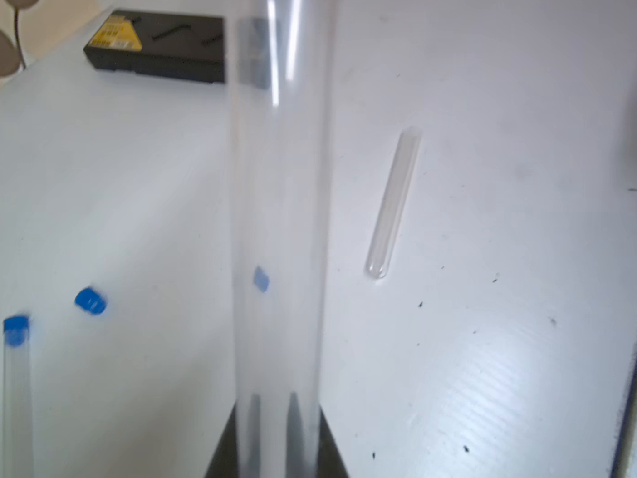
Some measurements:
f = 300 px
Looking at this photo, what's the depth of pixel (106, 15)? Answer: Roughly 43.0 cm from the viewpoint.
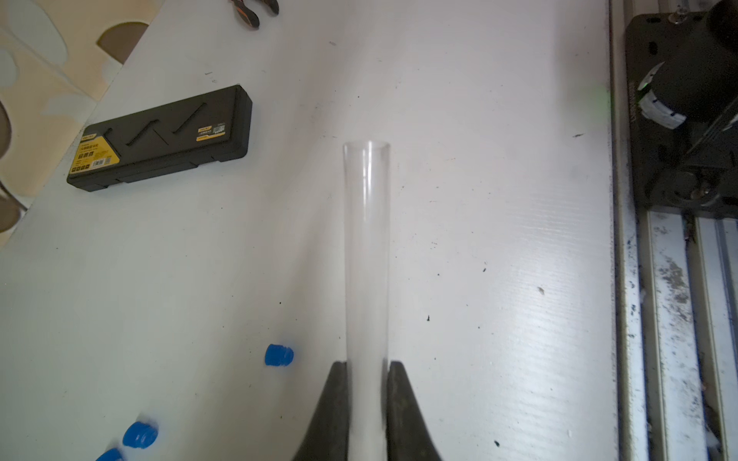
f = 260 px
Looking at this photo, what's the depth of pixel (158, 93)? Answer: Roughly 39.4 cm from the viewpoint.
